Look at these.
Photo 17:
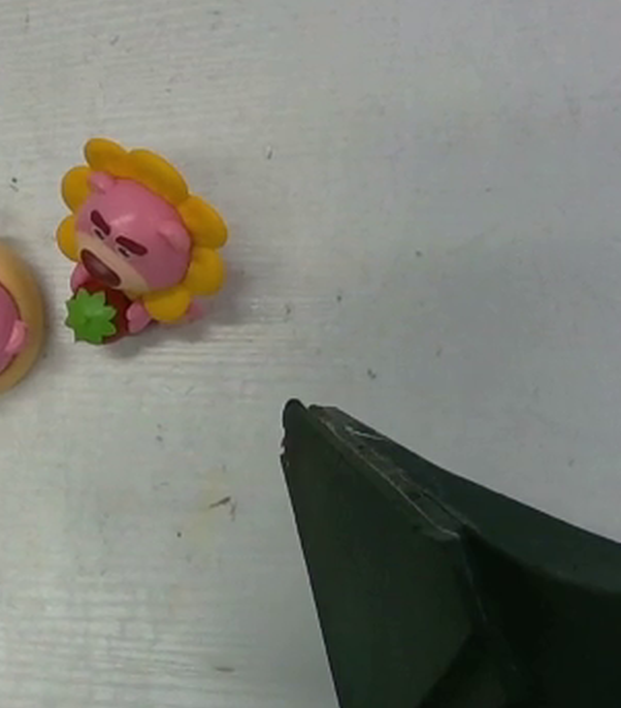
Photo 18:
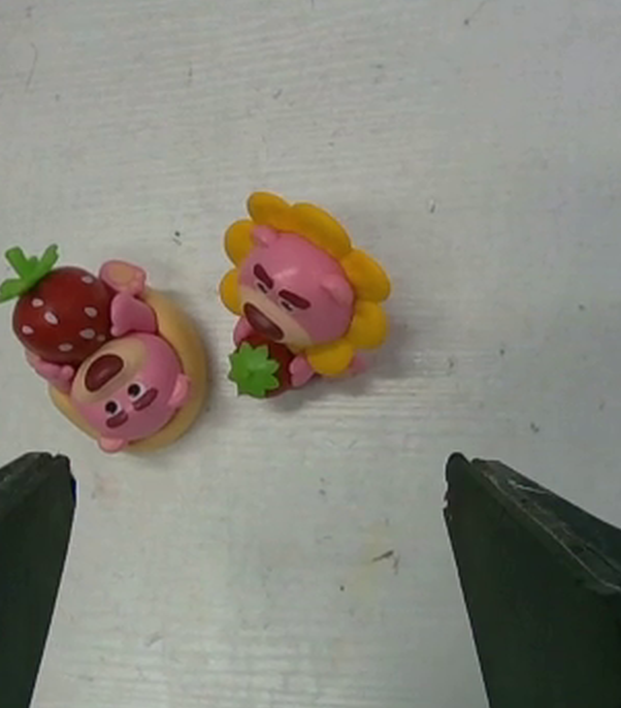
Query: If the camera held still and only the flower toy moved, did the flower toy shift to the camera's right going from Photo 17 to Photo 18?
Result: Yes.
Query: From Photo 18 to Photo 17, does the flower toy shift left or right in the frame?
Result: Left.
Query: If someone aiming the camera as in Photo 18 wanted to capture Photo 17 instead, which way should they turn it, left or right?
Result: Right.
